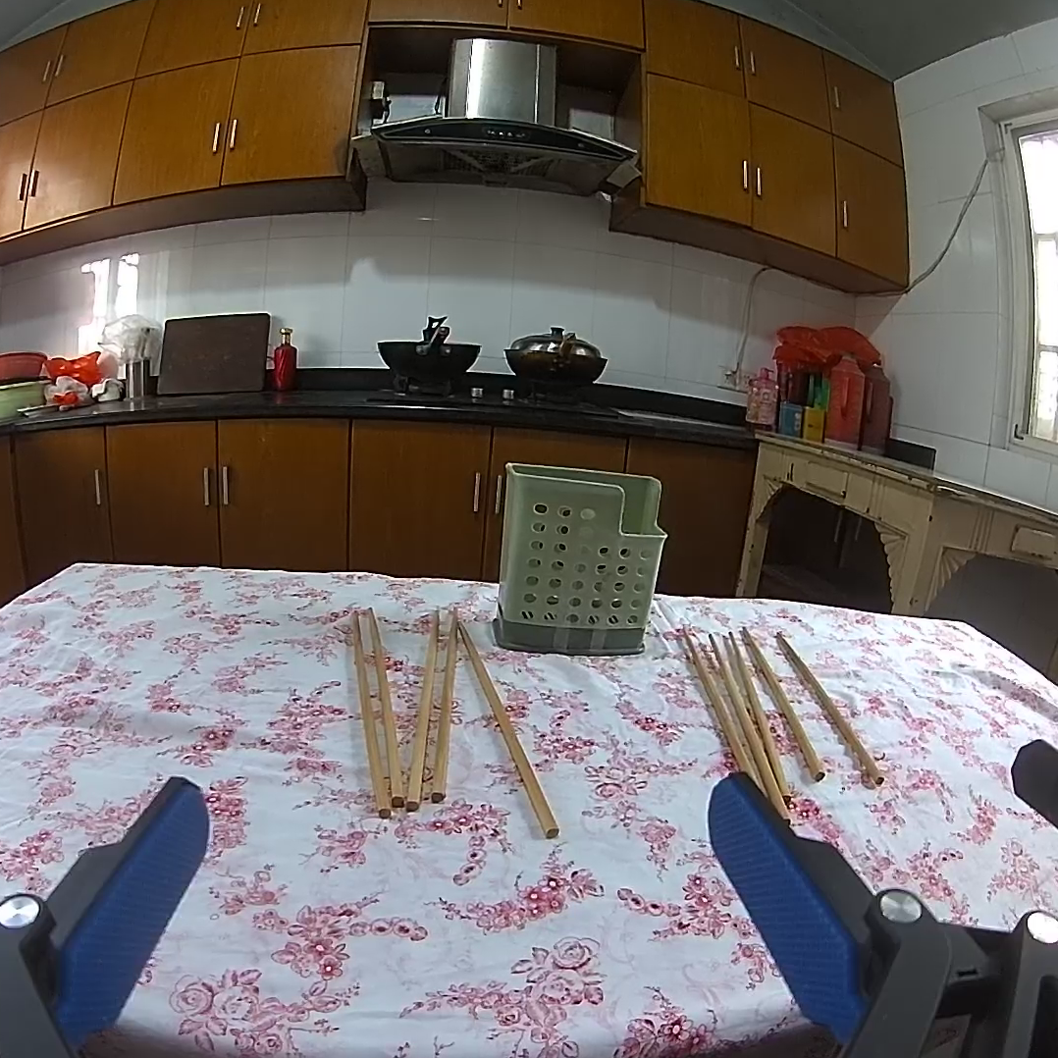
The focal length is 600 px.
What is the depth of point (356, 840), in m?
0.28
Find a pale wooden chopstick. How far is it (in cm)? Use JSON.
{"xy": [761, 663], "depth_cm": 49.2}
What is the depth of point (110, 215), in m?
1.47
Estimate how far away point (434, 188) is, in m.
1.76
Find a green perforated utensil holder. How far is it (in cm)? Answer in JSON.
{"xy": [581, 536], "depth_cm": 45.5}
